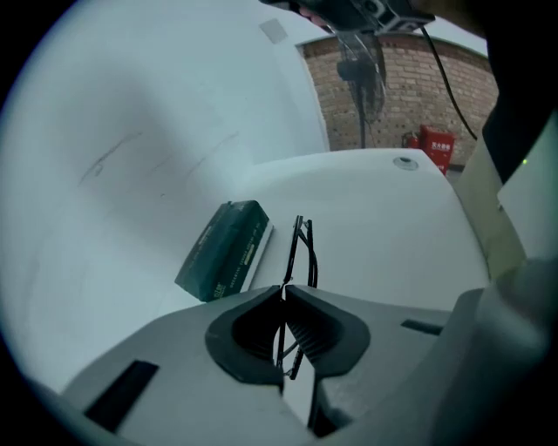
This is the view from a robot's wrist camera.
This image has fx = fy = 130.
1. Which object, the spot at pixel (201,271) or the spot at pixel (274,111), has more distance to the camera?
The spot at pixel (274,111)
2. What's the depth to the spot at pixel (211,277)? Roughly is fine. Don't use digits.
Five inches
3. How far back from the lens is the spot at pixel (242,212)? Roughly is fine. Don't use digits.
Seven inches
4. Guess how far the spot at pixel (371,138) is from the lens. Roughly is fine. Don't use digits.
Forty-five inches
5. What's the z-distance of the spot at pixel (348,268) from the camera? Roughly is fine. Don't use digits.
Six inches
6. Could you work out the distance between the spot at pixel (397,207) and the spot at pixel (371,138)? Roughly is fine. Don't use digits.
Sixty inches
